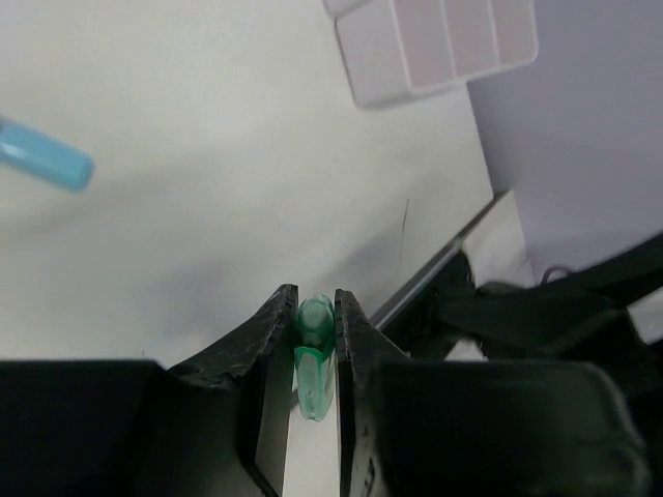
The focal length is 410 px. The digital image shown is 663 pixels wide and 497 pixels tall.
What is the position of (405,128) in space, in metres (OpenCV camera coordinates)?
(0.088, -0.147, 0.485)

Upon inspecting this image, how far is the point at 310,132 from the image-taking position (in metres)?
0.383

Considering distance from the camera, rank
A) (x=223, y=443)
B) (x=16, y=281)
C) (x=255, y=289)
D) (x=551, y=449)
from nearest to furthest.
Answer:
(x=551, y=449) < (x=223, y=443) < (x=16, y=281) < (x=255, y=289)

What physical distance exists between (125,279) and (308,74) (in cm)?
24.6

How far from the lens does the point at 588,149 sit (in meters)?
0.566

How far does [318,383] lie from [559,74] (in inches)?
23.31

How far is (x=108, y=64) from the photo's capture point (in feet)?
0.866

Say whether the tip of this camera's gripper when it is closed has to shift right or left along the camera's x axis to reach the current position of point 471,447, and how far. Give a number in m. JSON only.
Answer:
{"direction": "right", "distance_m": 0.017}

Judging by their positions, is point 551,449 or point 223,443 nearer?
point 551,449

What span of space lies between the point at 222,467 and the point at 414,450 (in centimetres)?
4.0

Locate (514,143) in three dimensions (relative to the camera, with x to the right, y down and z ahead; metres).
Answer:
(0.283, -0.169, 0.626)

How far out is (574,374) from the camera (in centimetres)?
3.4

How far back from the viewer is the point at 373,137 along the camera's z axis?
446 mm

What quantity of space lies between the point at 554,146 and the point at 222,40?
0.495 m

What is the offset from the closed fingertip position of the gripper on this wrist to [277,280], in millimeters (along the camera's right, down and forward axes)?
(-41, 7, 205)

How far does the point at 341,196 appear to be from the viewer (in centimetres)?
41.0

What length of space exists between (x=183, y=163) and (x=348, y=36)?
0.712 feet

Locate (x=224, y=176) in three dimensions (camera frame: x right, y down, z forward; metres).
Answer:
(-0.085, -0.060, 0.321)

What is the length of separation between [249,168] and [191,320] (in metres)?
0.130

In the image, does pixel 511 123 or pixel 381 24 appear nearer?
pixel 381 24

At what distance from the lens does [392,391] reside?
33 millimetres

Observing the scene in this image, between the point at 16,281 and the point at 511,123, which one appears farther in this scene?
the point at 511,123

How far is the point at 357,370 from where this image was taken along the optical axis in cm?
7.5

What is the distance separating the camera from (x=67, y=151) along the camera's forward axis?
0.236 meters

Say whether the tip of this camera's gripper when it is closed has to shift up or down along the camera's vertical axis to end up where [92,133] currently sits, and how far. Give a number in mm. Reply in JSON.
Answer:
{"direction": "up", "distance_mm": 93}

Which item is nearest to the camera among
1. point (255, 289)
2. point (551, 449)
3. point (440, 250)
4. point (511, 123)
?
point (551, 449)

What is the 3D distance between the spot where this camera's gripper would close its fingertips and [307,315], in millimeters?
29
